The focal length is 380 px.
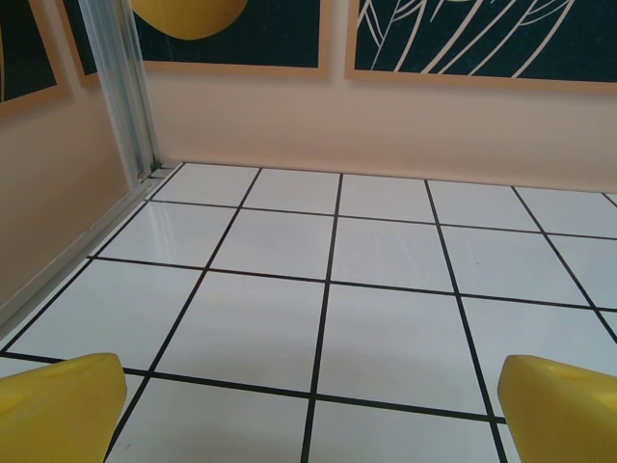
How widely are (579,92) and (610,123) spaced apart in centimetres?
5.5

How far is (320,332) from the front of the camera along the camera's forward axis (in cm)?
25.7

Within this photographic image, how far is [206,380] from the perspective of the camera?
0.740 feet

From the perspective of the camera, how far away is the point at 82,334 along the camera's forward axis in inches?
9.93

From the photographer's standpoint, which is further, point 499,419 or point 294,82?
point 294,82

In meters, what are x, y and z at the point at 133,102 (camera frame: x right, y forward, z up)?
(-0.215, 0.469, 0.162)

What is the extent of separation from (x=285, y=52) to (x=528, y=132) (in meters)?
0.30

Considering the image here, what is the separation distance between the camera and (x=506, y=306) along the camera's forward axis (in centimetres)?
28.0

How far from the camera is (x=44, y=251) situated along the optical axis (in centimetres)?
35.1

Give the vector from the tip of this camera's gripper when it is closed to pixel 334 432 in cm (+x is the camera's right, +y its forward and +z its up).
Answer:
(1.3, 10.7, -7.1)

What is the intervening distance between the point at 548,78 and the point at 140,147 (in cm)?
49.2

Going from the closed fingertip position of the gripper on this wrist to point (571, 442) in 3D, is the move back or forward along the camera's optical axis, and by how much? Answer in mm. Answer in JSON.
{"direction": "back", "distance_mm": 23}

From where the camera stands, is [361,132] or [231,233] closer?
[231,233]

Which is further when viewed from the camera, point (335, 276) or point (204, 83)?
point (204, 83)

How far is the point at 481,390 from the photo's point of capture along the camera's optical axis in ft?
0.73

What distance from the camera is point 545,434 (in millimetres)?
78

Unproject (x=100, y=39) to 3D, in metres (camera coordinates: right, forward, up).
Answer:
(-0.227, 0.416, 0.214)

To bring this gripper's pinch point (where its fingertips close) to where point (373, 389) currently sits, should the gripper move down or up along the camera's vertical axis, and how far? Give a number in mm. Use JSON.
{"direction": "down", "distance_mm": 57}

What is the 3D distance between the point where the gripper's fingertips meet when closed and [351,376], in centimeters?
14.7

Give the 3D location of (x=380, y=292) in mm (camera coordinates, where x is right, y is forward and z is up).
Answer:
(56, 291, -45)

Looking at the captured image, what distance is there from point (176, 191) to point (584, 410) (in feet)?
1.34

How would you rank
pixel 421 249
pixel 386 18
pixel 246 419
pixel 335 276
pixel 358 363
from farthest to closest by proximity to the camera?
pixel 386 18 > pixel 421 249 > pixel 335 276 > pixel 358 363 > pixel 246 419

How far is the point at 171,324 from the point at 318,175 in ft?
0.86

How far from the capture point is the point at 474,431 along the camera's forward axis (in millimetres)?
202

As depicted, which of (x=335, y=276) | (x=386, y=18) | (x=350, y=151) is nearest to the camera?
(x=335, y=276)

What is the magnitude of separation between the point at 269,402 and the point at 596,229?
35.6 centimetres

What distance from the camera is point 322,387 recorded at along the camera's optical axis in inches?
8.78
